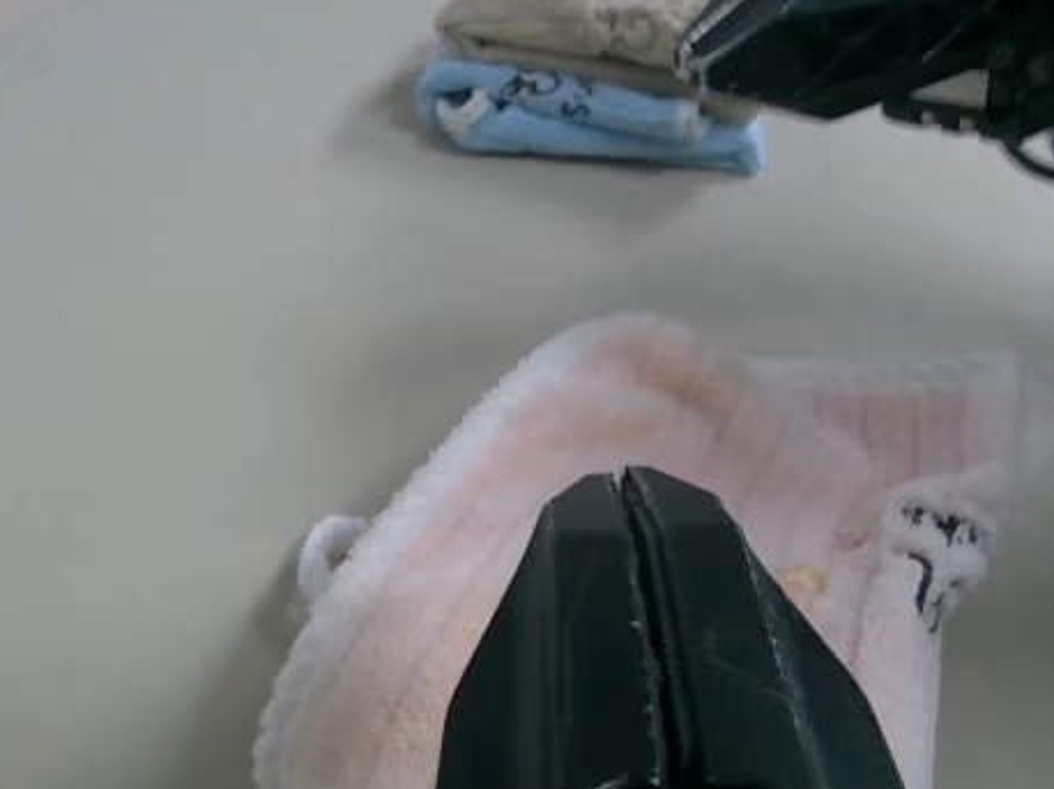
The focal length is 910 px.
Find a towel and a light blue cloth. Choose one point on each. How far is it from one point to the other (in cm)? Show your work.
Towel: at (861, 477), depth ≈ 22.1 cm
Light blue cloth: at (502, 109), depth ≈ 43.2 cm
Offset across the image ≈ 19.0 cm
Depth offset = 43.2 - 22.1 = 21.1 cm
Distance = sqrt(offset across the image^2 + depth offset^2) = sqrt(19.0^2 + 21.1^2) = 28.4 cm
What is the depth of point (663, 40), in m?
0.406
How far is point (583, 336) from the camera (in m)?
0.249
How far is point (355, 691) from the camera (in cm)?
15.6
